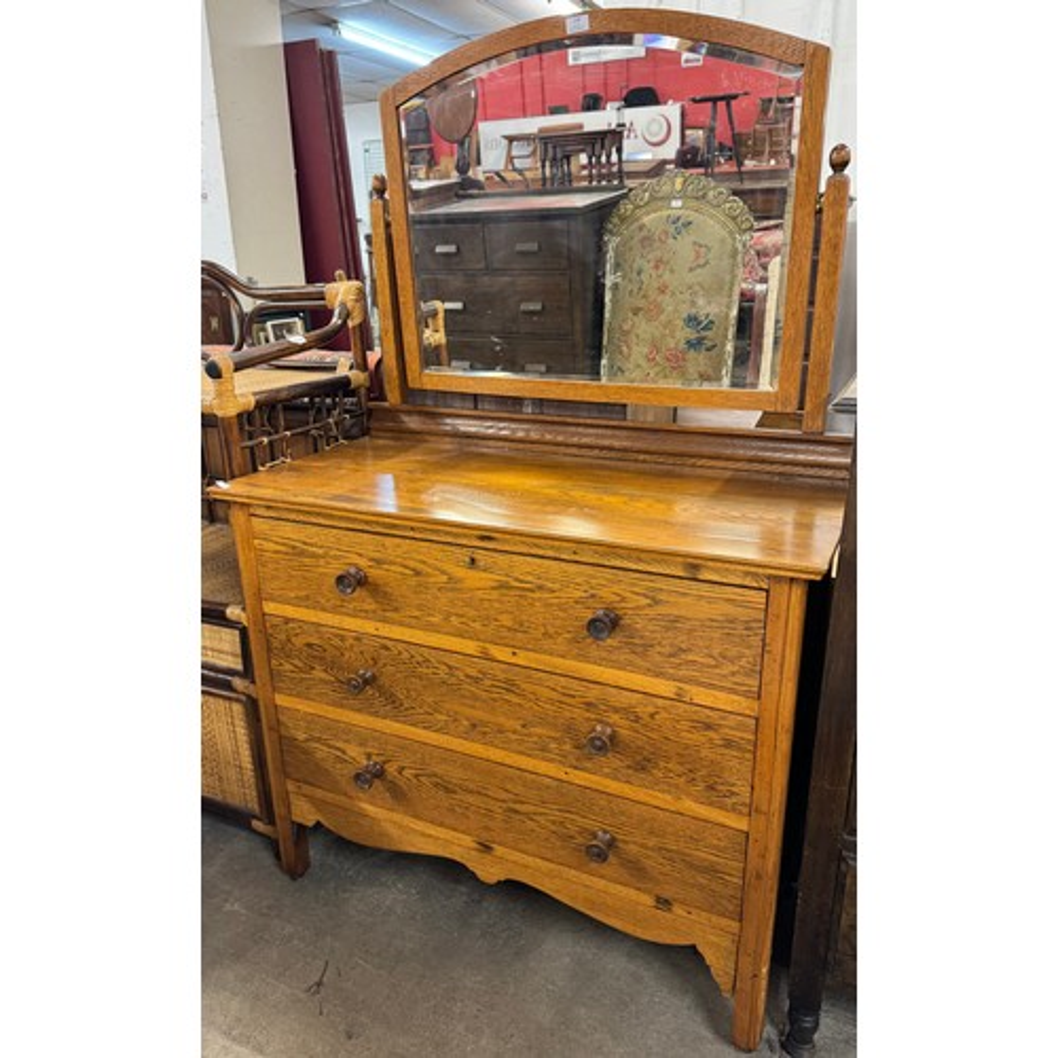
distance from camera to the dressing chest of drawers located at (540, 671)?
(A) 3.34 m
(B) 1.94 m
B
Say whether the wood grain drawer front located at (523, 604) is located less than 0.99 m from the camera that shot this.
(A) Yes
(B) No
B
Let me check the distance from the spot at pixel (362, 741) to the spot at pixel (841, 792).
(A) 0.91 m
(B) 1.52 m
(C) 4.23 m
(D) 2.54 m
A
Now find how far the wood grain drawer front located at (523, 604) is from the dressing chest of drawers located at (540, 671).
(A) 0.27 m
(B) 0.13 m
(C) 1.24 m
(D) 0.58 m
B
